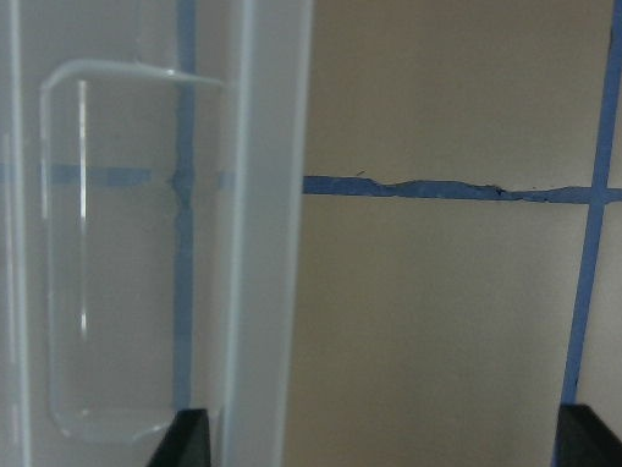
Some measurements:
How far is pixel x=92, y=314 from where the picture was taken? (in cm) Round it. Just the number.
Answer:
32
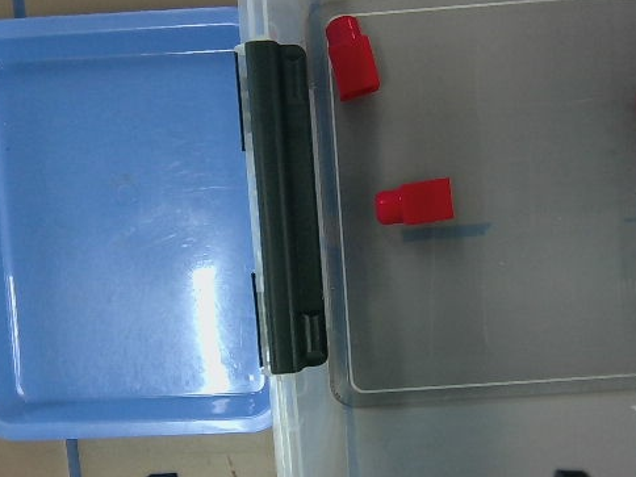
How far is pixel x=158, y=45 from where the picture was taken? (in cm) Round it. Just the number.
Answer:
49
